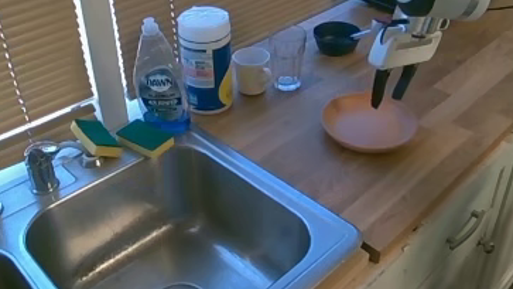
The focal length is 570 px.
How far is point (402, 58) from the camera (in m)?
1.104
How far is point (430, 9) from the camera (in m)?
0.941
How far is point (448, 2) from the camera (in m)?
0.942
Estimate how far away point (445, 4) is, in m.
0.944
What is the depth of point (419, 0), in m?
0.926
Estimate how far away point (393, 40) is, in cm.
105.1
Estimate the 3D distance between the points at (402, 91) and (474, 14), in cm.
26.4
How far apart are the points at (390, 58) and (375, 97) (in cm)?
9.9
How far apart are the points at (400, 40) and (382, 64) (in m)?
0.058
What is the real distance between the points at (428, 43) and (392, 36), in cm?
15.2
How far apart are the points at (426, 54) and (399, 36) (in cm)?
14.0
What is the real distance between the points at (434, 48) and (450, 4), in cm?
24.6
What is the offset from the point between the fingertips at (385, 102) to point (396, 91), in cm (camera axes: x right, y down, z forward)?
3.0, -2.3, 2.4
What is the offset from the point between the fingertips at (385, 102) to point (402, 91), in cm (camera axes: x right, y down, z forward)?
3.9, -2.3, 1.4
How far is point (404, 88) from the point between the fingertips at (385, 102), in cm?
5.3
